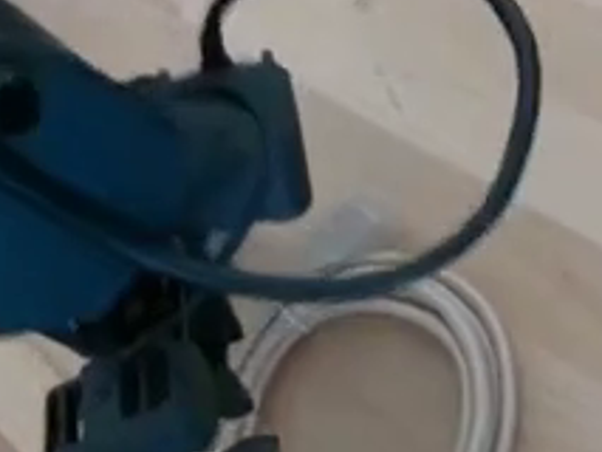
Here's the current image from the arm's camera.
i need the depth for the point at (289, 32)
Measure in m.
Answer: 0.488 m.
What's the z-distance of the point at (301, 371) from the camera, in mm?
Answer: 403 mm.
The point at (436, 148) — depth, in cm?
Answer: 41.9 cm.
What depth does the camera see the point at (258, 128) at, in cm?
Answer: 29.4 cm.
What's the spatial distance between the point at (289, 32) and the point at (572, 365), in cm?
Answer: 23.6 cm.
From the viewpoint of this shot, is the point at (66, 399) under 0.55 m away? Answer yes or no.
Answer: Yes.
